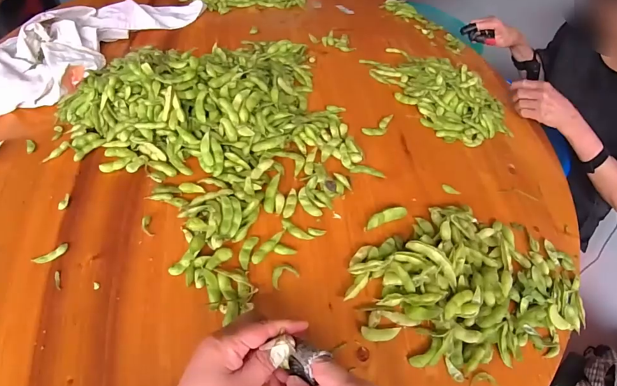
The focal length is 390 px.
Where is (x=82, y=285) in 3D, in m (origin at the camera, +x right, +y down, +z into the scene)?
(-0.243, 0.094, 0.362)

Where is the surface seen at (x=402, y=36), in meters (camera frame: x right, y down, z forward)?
(0.217, -0.363, 0.835)

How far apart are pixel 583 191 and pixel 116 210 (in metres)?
0.90

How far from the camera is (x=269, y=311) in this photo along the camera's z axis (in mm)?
376

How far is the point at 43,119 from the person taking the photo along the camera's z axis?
0.52m

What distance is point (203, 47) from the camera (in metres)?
0.69

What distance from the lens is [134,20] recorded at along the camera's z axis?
690mm

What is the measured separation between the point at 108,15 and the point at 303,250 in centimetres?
63.1

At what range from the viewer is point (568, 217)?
0.55 meters

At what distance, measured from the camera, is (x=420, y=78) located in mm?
668

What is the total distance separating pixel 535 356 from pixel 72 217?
58.5 centimetres

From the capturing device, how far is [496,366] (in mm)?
369

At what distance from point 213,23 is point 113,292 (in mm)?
610

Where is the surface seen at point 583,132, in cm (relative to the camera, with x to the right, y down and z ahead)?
(54.3, -13.4, 63.0)

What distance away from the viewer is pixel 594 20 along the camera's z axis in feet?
2.22

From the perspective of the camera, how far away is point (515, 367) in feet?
1.22
